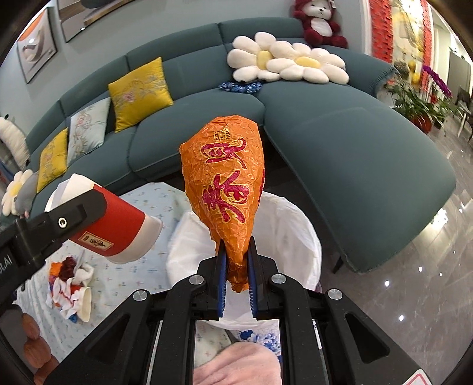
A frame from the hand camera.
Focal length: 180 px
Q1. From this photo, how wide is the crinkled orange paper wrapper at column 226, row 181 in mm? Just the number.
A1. 49

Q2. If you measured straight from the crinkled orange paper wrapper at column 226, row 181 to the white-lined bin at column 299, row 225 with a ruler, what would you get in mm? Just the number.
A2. 222

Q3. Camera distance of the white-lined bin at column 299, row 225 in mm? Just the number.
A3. 301

